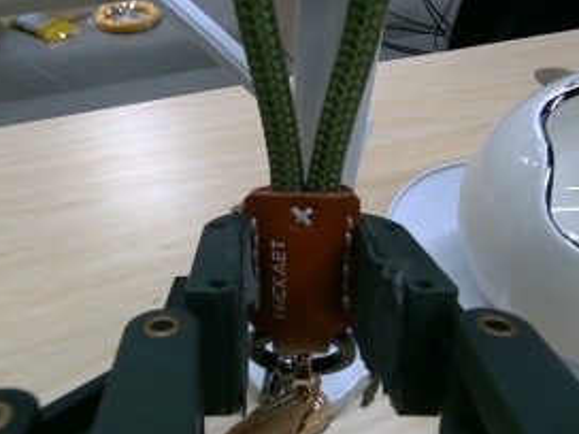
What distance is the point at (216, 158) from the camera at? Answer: 33.3 centimetres
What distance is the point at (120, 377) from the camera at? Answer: 5.7 centimetres
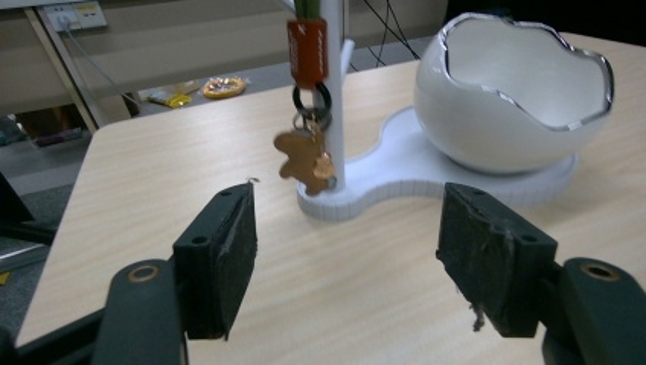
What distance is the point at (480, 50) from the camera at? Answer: 28.0 centimetres
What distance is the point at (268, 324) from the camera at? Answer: 18.4 centimetres
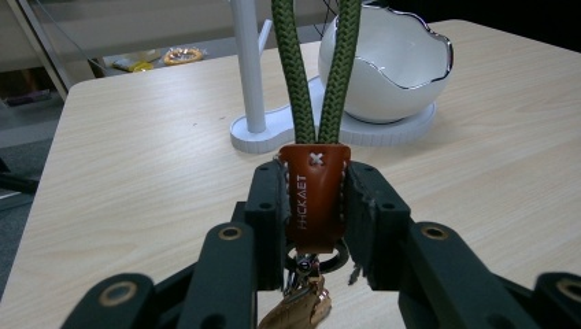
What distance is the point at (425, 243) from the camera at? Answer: 6.6 centimetres
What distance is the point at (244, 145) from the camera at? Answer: 30.9 centimetres
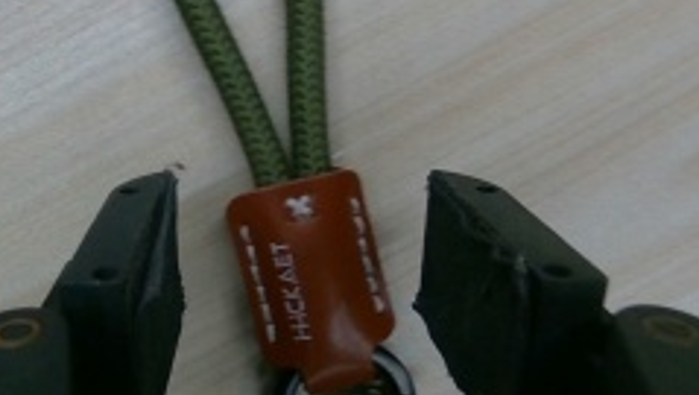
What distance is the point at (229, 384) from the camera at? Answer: 12.6 centimetres
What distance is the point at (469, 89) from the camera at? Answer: 12.9 centimetres
